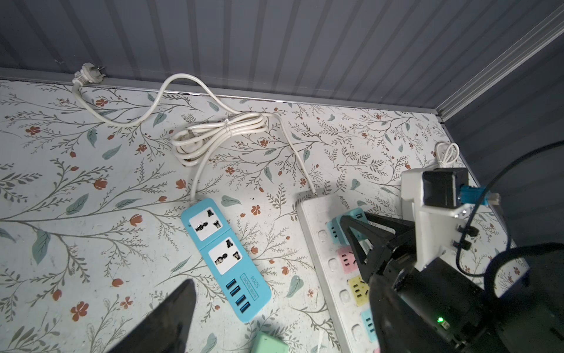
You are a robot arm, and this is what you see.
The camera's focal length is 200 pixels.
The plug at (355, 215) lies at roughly 28 cm from the camera.
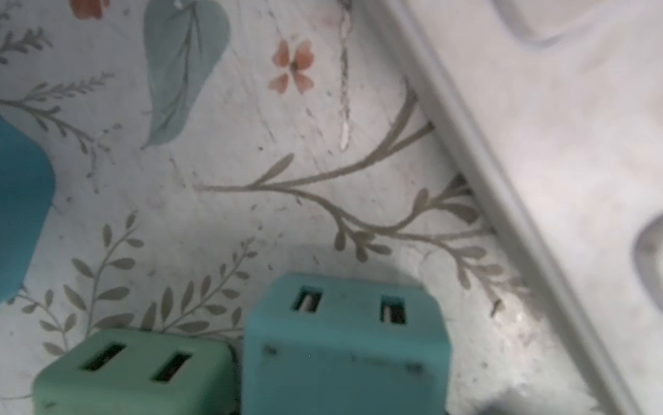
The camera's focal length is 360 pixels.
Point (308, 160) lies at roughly 8 cm from the camera.
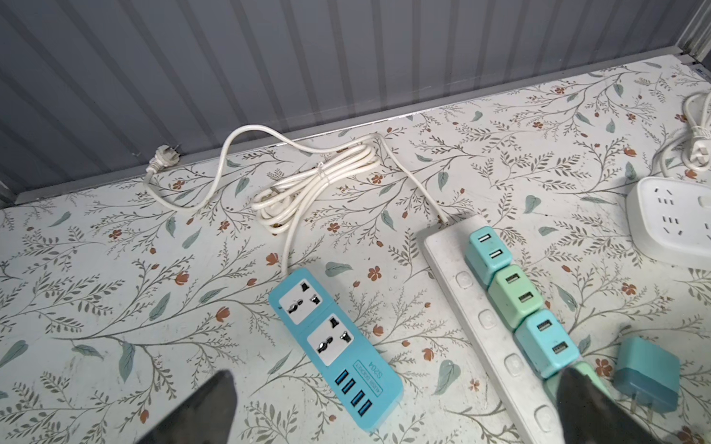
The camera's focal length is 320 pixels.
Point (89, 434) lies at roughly 35 cm from the camera.
